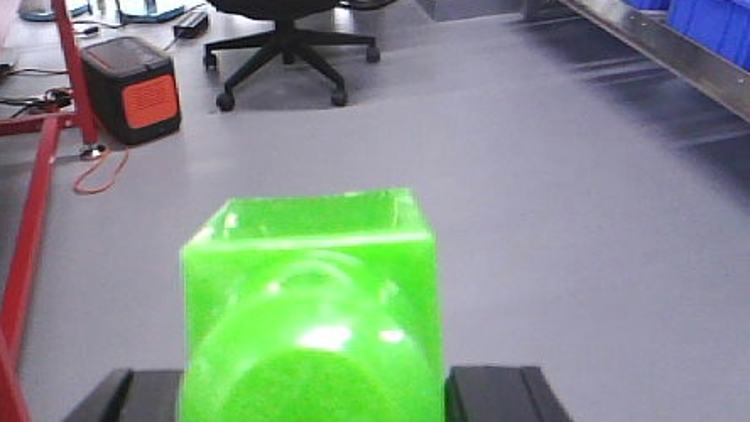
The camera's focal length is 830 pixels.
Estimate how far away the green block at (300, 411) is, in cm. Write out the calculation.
Real size ≈ 3.0 cm
Edges: (177, 417), (445, 405)
Size in the image = √((445 − 177)² + (417 − 405)²) = 268 px
Depth = focal length × real size ÷ size in the image = 830 × 3.0 ÷ 268 = 9.3 cm
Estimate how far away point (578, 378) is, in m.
1.661
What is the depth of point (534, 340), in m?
1.765
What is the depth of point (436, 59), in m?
3.045
